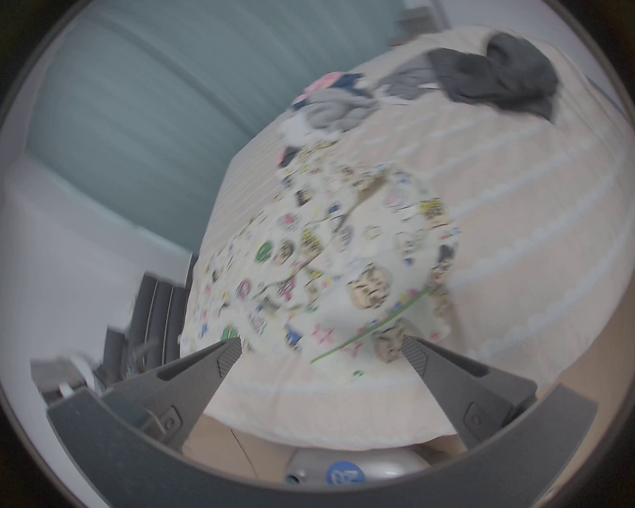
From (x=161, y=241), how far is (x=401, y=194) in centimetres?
237.7

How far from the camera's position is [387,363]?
0.505 feet

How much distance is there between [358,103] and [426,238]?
406mm

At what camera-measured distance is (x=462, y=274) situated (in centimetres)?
14.8

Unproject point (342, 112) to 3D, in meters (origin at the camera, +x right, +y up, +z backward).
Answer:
(0.065, 0.368, -0.366)

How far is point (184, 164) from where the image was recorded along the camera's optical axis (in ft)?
3.691

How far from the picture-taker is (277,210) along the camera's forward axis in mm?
370

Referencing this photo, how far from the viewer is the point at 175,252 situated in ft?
5.612

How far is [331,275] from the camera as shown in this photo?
0.231 metres

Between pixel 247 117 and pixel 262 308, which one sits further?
pixel 247 117

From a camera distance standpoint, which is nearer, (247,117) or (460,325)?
(460,325)

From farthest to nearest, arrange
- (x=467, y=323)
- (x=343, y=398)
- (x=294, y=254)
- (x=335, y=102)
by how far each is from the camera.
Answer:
(x=335, y=102) → (x=294, y=254) → (x=343, y=398) → (x=467, y=323)

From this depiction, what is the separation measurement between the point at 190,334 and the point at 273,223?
0.370 metres

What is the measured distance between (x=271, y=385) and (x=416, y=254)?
26.3cm

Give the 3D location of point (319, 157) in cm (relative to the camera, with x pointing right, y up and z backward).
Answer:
(0.5, 21.1, -34.3)

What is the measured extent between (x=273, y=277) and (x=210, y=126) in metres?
1.424

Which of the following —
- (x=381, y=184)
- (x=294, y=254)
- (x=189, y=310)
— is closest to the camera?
(x=381, y=184)

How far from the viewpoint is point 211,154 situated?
3.778 ft

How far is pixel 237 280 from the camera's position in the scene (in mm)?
355

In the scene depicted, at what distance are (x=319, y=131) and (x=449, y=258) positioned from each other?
0.397 meters

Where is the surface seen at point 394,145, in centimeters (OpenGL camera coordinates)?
(14.6, 20.7, -27.6)

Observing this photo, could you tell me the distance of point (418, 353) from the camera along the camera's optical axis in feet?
0.247
